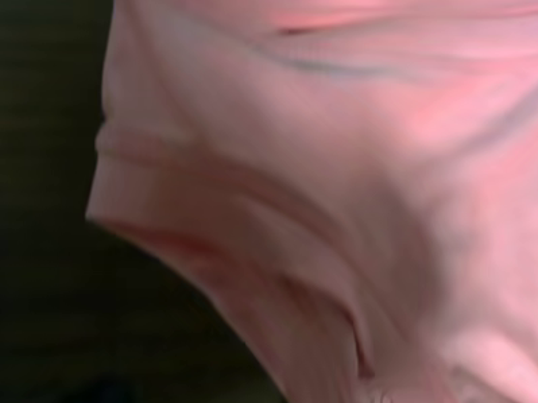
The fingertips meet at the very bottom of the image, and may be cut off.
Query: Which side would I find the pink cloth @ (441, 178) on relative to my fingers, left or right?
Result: Right.
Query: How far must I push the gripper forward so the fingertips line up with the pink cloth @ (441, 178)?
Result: 6.2cm.
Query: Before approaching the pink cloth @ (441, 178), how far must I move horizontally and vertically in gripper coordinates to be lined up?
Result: 3.4cm right, 2.9cm up.
